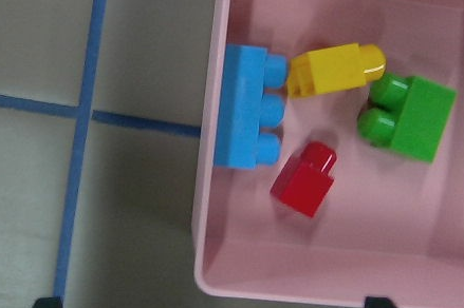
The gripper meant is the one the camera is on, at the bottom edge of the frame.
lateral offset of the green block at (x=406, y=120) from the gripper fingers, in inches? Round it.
Approximately 6 in right.
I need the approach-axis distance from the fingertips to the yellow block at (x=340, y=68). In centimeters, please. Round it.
Around 21 cm to go.
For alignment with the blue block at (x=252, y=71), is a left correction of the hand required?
nope
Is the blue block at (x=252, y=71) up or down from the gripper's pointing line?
Go up.
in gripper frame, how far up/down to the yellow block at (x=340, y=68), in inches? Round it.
The gripper should go 3 in up.
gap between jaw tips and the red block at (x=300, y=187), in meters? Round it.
About 0.24 m.
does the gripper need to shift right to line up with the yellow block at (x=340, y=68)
yep
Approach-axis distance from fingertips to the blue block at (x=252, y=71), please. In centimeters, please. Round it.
That'd be 22 cm.
